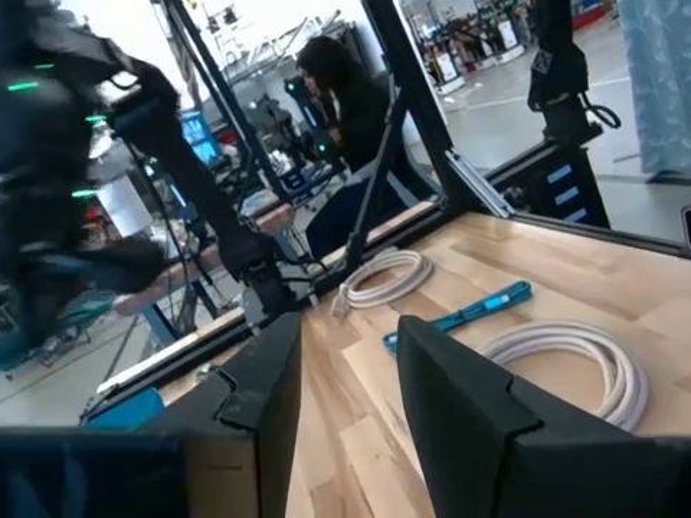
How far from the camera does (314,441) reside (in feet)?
1.50

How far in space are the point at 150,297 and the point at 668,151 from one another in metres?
2.50

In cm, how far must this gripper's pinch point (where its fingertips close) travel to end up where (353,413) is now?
38.2

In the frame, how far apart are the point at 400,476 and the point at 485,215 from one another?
1.675 feet

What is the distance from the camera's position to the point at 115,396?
759 millimetres

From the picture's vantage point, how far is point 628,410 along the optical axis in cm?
33.0

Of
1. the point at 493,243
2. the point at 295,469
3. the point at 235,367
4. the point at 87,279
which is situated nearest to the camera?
the point at 235,367

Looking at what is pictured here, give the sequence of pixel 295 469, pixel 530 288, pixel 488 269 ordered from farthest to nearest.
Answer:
pixel 488 269 → pixel 530 288 → pixel 295 469

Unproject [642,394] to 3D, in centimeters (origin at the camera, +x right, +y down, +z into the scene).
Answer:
(20.9, 9.6, 34.1)

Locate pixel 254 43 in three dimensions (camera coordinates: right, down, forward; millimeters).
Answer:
(-905, -2120, 4533)

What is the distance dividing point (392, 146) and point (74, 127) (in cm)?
54.1

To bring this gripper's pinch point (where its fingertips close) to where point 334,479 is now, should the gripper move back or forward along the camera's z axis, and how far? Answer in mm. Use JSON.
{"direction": "forward", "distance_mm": 286}

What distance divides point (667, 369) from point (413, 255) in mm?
401

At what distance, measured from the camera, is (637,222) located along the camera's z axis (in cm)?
224.5

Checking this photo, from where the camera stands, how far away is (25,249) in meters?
0.31

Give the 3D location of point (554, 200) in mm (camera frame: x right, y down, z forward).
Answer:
(367, -103, 848)

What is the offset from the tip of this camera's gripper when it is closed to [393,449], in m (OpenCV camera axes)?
(0.039, 0.142, 0.289)

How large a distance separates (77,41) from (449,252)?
541 millimetres

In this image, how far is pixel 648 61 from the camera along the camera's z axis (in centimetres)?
221.5

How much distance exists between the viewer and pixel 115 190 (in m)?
2.01

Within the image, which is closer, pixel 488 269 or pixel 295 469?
pixel 295 469

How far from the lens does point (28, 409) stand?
3462 mm

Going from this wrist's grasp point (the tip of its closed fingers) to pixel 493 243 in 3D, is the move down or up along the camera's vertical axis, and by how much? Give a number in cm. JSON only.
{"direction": "up", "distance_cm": 4.1}

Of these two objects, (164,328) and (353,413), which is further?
(164,328)

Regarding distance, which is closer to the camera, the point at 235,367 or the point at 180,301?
the point at 235,367

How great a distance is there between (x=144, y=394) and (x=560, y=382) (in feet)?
1.54

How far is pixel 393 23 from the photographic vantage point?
72.5 centimetres
